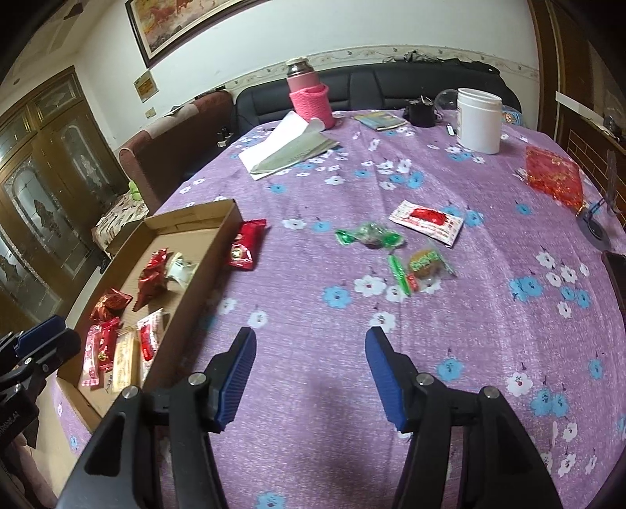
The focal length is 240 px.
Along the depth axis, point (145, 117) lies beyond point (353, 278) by 1.51 meters.
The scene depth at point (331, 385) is 0.15 meters.
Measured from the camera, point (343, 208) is 0.27 meters away.
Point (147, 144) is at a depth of 0.97 meters.
